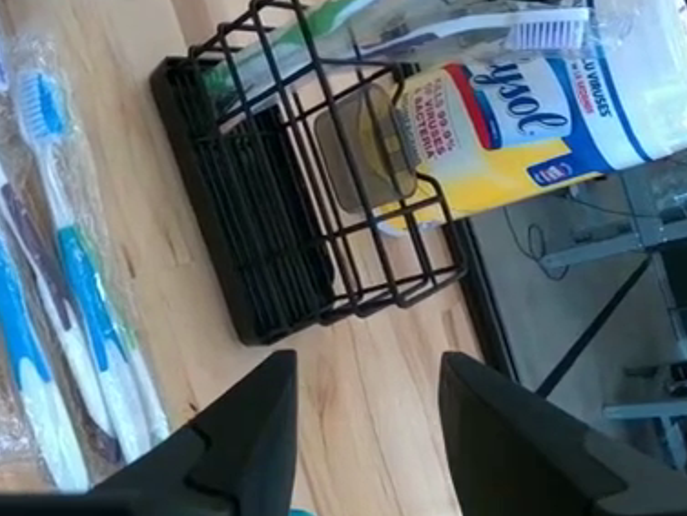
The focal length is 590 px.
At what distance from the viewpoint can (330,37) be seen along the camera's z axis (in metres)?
0.25

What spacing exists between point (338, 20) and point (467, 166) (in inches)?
6.16

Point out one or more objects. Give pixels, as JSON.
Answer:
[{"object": "low black wire caddy", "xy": [276, 217]}]

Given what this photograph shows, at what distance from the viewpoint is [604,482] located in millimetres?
62

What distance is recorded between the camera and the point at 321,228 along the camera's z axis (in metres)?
0.36

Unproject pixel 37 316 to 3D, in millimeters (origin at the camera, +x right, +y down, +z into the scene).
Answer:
(-116, 22, 217)

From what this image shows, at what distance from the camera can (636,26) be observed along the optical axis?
12.23 inches

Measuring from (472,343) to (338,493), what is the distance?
21.8 centimetres

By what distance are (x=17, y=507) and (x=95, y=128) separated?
0.27 metres

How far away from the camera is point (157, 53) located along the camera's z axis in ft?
1.04

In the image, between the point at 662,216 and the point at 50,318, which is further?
the point at 662,216

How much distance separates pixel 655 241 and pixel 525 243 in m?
0.59

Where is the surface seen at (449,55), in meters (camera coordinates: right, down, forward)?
(0.051, -0.098, 0.292)

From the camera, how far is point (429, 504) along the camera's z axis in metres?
0.41

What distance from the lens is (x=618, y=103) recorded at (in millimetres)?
316

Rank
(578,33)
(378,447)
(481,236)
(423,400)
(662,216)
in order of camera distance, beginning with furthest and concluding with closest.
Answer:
(662,216), (481,236), (423,400), (378,447), (578,33)

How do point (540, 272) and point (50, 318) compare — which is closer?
point (50, 318)

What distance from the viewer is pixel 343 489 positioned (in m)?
0.35
